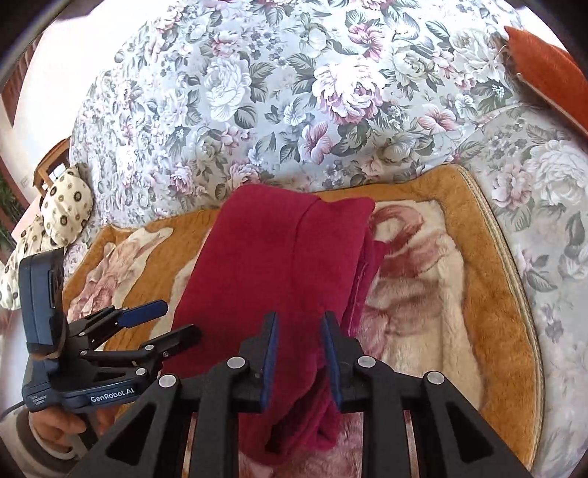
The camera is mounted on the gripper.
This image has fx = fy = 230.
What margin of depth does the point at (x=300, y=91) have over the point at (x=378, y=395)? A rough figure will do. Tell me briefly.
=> 27 centimeters more distance.
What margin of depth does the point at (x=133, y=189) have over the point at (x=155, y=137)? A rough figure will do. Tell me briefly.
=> 8 centimeters more distance.
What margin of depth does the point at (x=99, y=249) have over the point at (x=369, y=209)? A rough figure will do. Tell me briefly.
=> 36 centimeters more distance.
